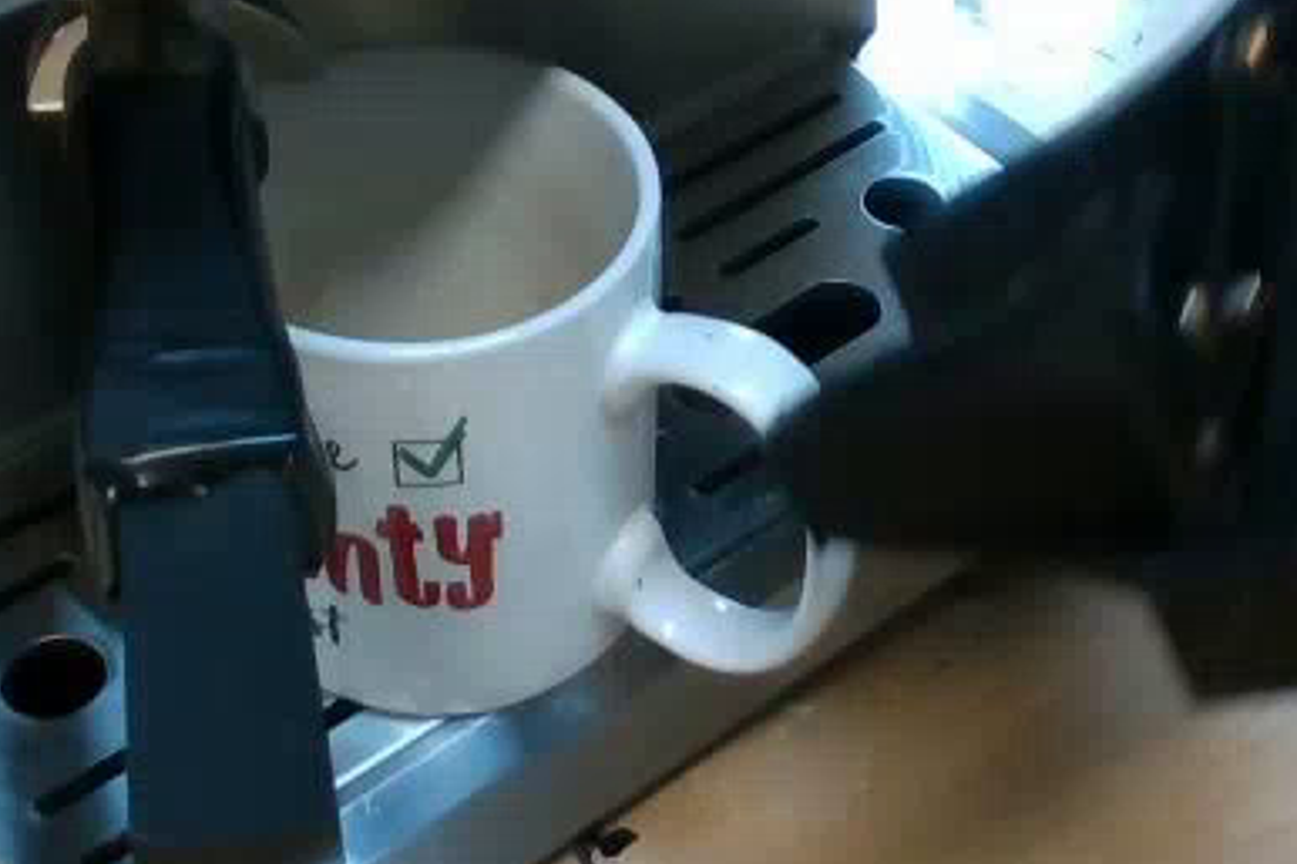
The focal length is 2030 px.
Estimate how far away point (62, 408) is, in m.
0.41
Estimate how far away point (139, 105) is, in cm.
26.4
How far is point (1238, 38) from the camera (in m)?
0.26
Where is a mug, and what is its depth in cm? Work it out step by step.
Pixel: (465, 203)
Edge pixels: (523, 62), (589, 660)
Size in pixels = √((589 - 523)² + (660 - 62)²) = 602 px
Real size ≈ 11.1 cm
Distance = focal length · real size / size in pixels = 2030 · 11.1 / 602 = 37.4 cm
